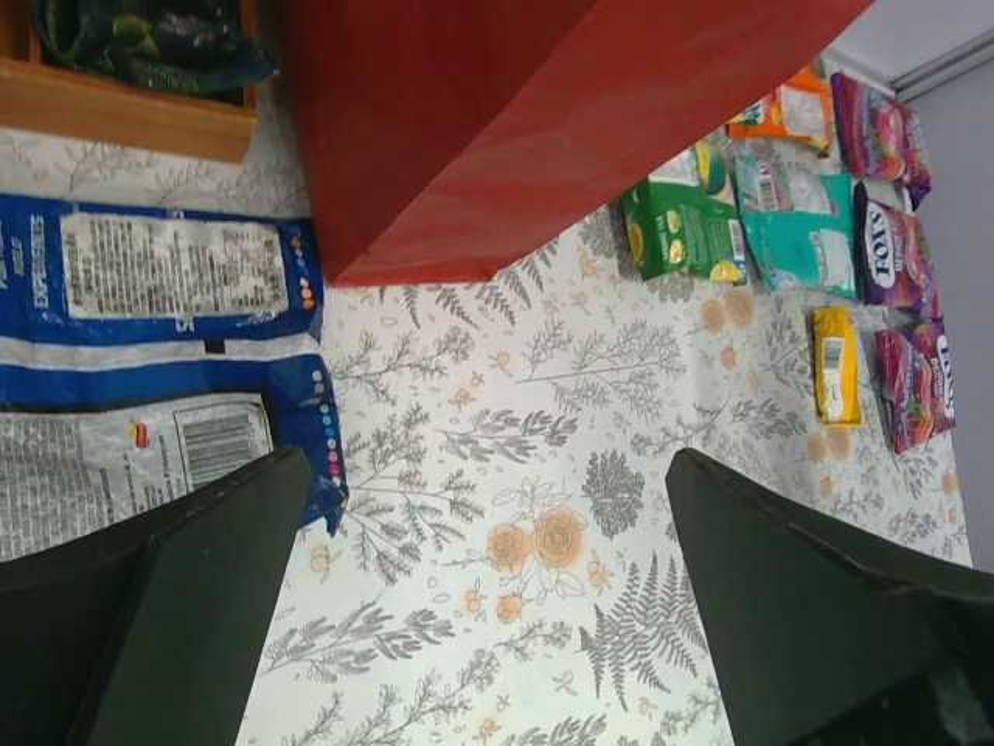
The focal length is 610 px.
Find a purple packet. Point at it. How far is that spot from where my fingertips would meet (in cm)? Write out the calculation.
Where the fingertips would meet: pixel (486, 457), depth ~ 14.9 cm
Purple packet: pixel (917, 353), depth ~ 65.4 cm
Forward = object depth - fingertip depth = 65.4 - 14.9 = 50.5 cm
Right of the fingertips ~ 46.0 cm
Down from the fingertips ~ -5.0 cm
Straight-line distance = sqrt(forward**2 + right**2 + down**2) = sqrt(50.5**2 + 46.0**2 + (-5.0)**2) = 68.5 cm
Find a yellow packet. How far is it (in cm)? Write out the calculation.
Pixel: (836, 389)
Opposite edges: (831, 307), (839, 424)
Size in pixels = sqrt((839 - 831)**2 + (424 - 307)**2) = 117 px
True size ~ 11.5 cm
Distance = focal length * true size / size in pixels = 610 * 11.5 / 117 = 60.0 cm
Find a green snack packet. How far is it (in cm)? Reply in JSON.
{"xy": [795, 210], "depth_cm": 58.2}
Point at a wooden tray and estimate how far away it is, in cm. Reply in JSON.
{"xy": [42, 97], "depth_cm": 26.7}
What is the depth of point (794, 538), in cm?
8.9
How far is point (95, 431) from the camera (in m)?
0.261
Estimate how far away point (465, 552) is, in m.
0.374
